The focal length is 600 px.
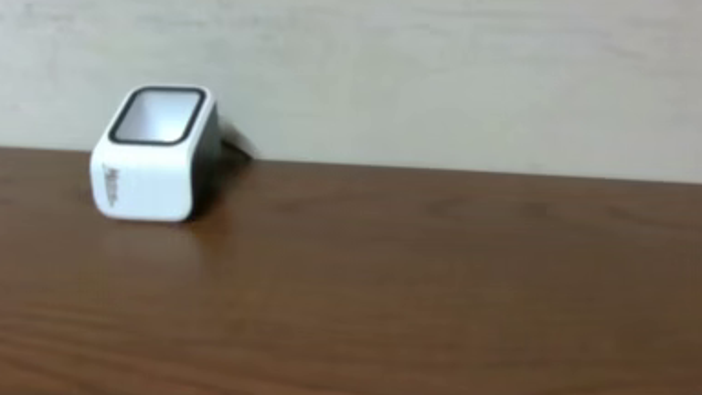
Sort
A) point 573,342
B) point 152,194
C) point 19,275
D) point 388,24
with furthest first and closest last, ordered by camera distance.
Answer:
point 388,24 > point 152,194 > point 19,275 > point 573,342

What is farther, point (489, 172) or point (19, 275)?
point (489, 172)

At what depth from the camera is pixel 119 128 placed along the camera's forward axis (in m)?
0.512

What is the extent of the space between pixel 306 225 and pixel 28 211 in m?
0.250

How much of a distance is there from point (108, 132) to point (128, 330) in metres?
0.197

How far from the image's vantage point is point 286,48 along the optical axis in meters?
0.573

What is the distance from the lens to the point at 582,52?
1.736 feet

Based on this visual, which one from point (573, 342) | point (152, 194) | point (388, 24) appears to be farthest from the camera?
point (388, 24)

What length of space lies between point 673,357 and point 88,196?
491 millimetres

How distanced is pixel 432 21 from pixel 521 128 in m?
0.131

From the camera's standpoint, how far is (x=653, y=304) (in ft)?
1.268

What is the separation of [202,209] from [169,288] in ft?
0.391

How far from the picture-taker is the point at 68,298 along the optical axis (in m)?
0.410

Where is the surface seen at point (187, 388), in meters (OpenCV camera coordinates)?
(-0.092, 0.108, 0.330)

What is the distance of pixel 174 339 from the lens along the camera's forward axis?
368 mm

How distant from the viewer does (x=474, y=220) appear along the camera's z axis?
497 millimetres

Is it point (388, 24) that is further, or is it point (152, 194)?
point (388, 24)

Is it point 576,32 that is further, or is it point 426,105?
point 426,105

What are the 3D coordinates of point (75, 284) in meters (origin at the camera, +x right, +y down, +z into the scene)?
(-0.197, 0.063, 0.426)

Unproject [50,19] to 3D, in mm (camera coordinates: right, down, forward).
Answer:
(-294, -173, 599)

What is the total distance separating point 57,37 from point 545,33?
0.469 metres

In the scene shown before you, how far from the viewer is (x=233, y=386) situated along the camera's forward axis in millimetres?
329

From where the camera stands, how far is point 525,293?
1.316 feet
